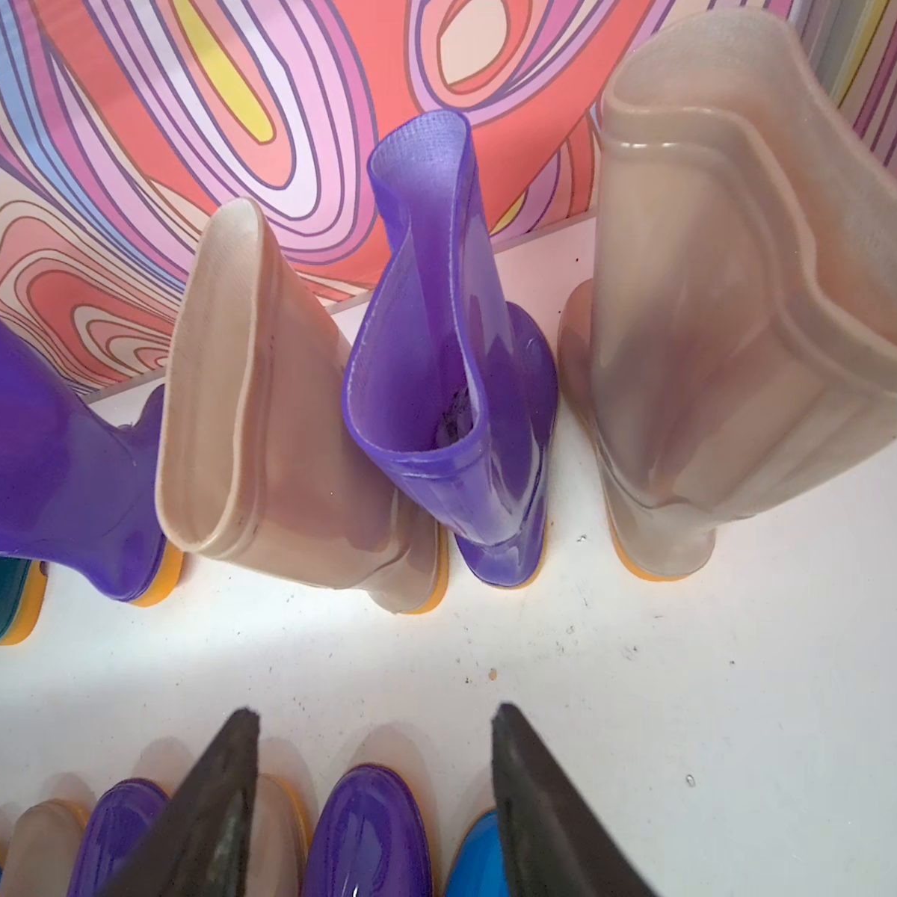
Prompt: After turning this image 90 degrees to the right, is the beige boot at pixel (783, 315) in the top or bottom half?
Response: Bottom

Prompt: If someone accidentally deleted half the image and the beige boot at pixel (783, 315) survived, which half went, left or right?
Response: Left

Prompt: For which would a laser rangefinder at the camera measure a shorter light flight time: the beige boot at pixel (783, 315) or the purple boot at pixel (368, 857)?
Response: The beige boot

